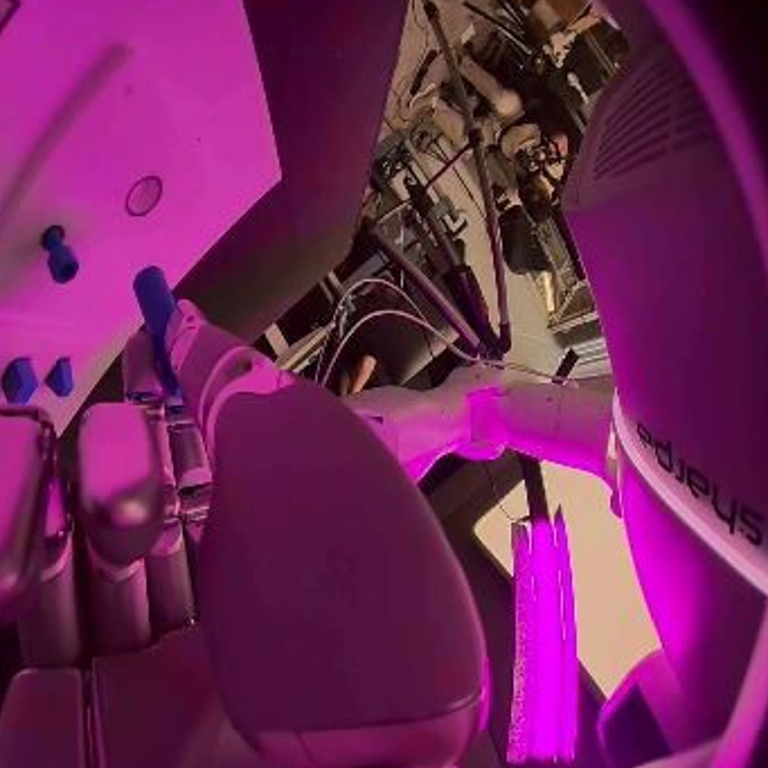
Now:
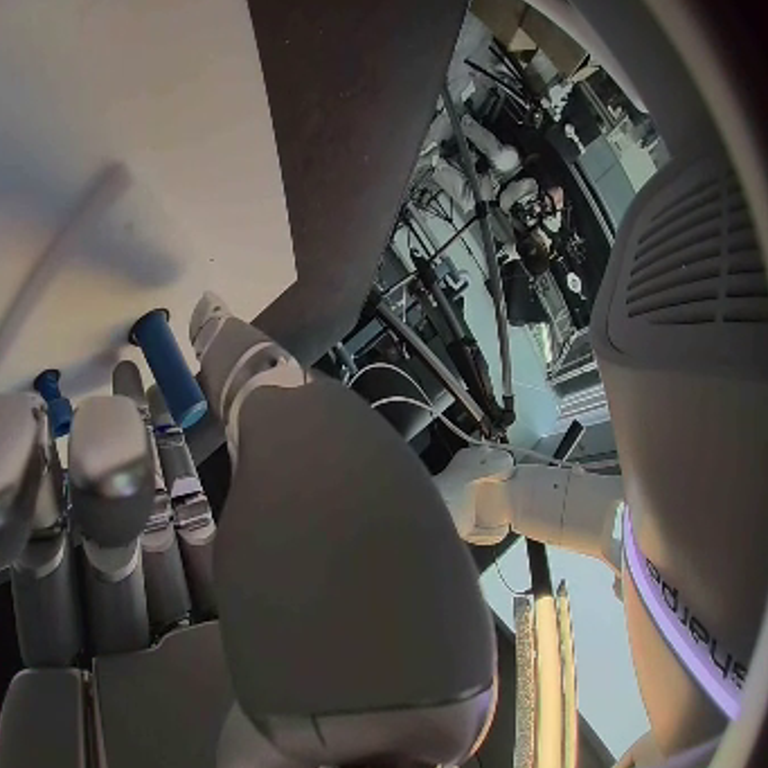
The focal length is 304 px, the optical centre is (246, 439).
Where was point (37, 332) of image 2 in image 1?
[49, 182]
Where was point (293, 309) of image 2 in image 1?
[282, 214]
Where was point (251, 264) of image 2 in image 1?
[237, 150]
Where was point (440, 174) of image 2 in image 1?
[439, 116]
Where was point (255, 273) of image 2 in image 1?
[241, 160]
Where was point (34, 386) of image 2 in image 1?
[43, 240]
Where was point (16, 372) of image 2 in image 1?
[30, 222]
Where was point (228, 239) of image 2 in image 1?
[214, 120]
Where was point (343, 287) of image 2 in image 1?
[332, 197]
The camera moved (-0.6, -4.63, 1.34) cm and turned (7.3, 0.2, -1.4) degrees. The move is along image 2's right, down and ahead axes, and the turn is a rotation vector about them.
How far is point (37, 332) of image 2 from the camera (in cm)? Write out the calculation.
Match in image 1: (49, 182)
Lens distortion: too large to triangulate
Depth by eye ≈ 9.4 cm
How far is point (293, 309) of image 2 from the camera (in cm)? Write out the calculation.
Match in image 1: (282, 214)
Lens distortion: too large to triangulate
Depth by eye ≈ 28.3 cm
